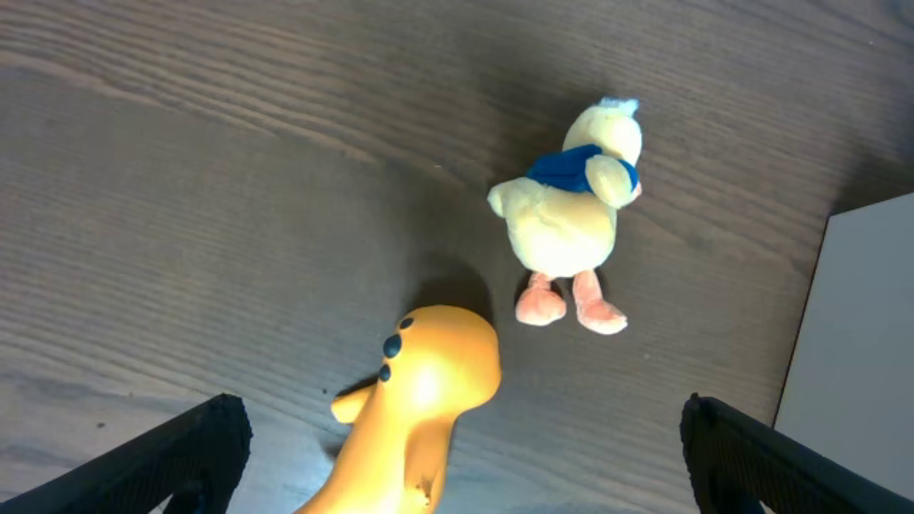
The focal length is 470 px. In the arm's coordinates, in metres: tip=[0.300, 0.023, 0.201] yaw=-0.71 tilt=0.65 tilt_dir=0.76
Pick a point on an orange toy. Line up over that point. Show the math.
Orange toy: pixel (439, 377)
Spot straight below the gripper: (435, 375)
Error right in the picture ≈ 0.002 m
Error up in the picture ≈ -0.001 m
Picture right, in the arm's axes = (cos(yaw), sin(yaw)) = (cos(-0.71), sin(-0.71)) = (0.758, -0.652)
Picture up, in the arm's axes = (-sin(yaw), cos(yaw)) = (0.652, 0.758)
Move = error right × picture right + error up × picture up = 0.002 × (0.758, -0.652) + (-0.001) × (0.652, 0.758) = (0.001, -0.002) m
Target = tip + move = (0.300, 0.023) + (0.001, -0.002) = (0.301, 0.021) m
Length of the move = √(0.001² + (-0.002)²) = 0.002 m
Already lined up (within 0.02 m)? 0.002 < 0.02, so yes
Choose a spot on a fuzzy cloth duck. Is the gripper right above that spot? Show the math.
Fuzzy cloth duck: pixel (557, 204)
Spot straight below the gripper: (435, 375)
Error right in the picture ≈ 0.066 m
Error up in the picture ≈ 0.094 m
Picture right, in the arm's axes = (cos(yaw), sin(yaw)) = (cos(-0.71), sin(-0.71)) = (0.758, -0.652)
Picture up, in the arm's axes = (-sin(yaw), cos(yaw)) = (0.652, 0.758)
Move = error right × picture right + error up × picture up = 0.066 × (0.758, -0.652) + 0.094 × (0.652, 0.758) = (0.111, 0.028) m
Target = tip + move = (0.300, 0.023) + (0.111, 0.028) = (0.411, 0.051) m
Length of the move = √(0.111² + 0.028²) = 0.114 m
Lined up (within 0.02 m)? 0.114 ≥ 0.02, so no
